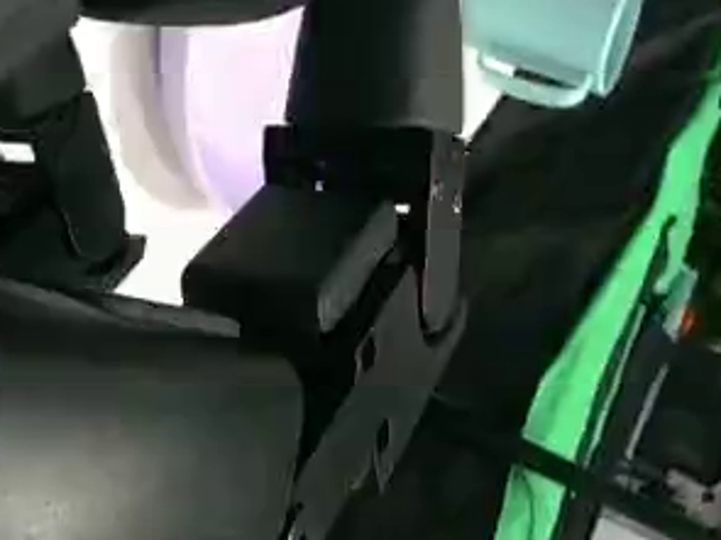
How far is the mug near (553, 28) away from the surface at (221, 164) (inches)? About 10.6 inches.
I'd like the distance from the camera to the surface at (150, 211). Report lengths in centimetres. Looks like 34.8 centimetres.
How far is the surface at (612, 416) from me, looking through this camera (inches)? The camera is 55.5 inches from the surface at (612, 416).
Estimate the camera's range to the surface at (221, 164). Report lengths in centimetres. Estimated at 36.8 centimetres.
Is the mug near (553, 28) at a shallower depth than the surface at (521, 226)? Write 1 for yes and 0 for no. 1
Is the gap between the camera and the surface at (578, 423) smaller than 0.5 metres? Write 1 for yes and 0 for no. 0
